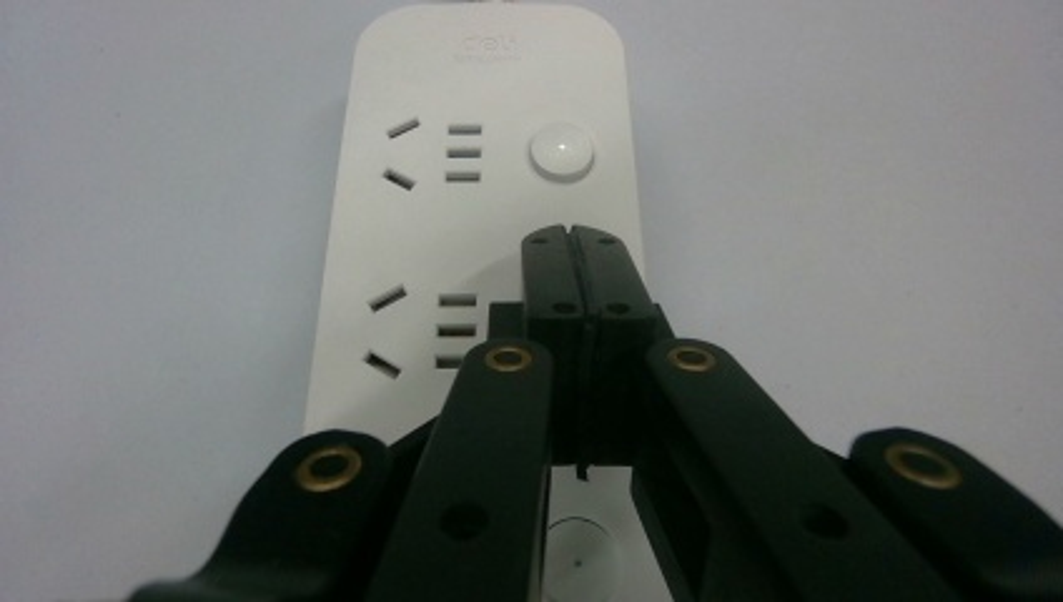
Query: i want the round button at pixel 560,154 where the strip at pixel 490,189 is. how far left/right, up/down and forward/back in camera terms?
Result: Left by 0.016 m, down by 0.008 m, back by 0.001 m.
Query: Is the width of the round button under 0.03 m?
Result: Yes.
